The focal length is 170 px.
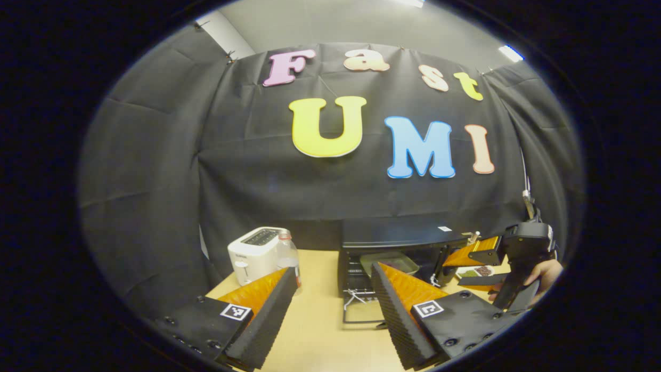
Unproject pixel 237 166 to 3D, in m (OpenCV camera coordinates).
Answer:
(-0.440, -0.109, 0.722)

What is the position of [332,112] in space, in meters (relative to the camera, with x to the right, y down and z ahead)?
(0.011, -0.389, 0.730)

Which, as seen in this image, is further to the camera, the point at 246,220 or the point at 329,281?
the point at 246,220

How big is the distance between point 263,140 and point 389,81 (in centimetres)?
73.1

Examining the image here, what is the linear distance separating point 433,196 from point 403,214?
0.18 meters

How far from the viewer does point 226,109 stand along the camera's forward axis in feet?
2.36

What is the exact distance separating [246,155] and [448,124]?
103.9 cm

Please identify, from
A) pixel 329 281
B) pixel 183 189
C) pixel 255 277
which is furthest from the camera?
pixel 183 189

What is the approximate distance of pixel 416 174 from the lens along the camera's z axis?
705mm

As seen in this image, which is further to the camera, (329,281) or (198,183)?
(198,183)

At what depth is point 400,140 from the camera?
2.329ft

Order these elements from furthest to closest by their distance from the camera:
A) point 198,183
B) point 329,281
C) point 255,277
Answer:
point 198,183 > point 329,281 > point 255,277

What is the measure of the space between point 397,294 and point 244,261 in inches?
16.70

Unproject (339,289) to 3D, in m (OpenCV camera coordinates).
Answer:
(0.025, 0.325, 0.394)

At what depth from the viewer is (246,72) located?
738mm

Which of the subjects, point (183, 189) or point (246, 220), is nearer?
point (183, 189)

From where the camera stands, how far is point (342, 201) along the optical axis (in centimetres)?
72.7

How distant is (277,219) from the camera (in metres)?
0.73

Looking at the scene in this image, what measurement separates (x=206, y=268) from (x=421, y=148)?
4.293ft

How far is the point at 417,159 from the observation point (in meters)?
0.70

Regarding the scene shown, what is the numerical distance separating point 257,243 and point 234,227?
0.39 m

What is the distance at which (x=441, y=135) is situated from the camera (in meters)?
0.69

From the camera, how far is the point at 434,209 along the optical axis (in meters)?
0.70
